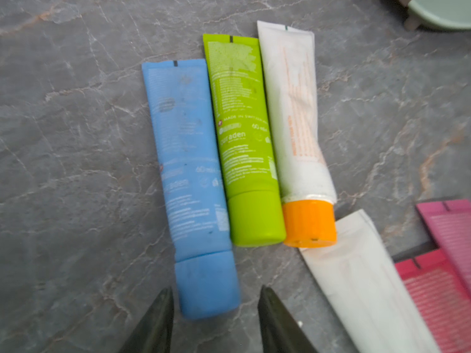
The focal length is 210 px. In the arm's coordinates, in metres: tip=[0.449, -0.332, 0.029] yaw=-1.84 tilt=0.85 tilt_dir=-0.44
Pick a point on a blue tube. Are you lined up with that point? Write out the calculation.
Blue tube: pixel (176, 80)
Where the gripper would land if lowered straight down: (214, 295)
Error right in the picture: about -0.024 m
Error up in the picture: about 0.119 m
Picture right, in the arm's axes = (cos(yaw), sin(yaw)) = (cos(-1.84), sin(-1.84)) = (-0.266, -0.964)
Picture up, in the arm's axes = (-sin(yaw), cos(yaw)) = (0.964, -0.266)
Move = error right * picture right + error up * picture up = -0.024 * (-0.266, -0.964) + 0.119 * (0.964, -0.266) = (0.121, -0.009) m
Goal = tip + move = (0.449, -0.332) + (0.121, -0.009) = (0.570, -0.341) m
Length of the move = sqrt(0.121^2 + (-0.009)^2) = 0.121 m
Lined up (within 0.02 m)? 0.121 >= 0.02, so no
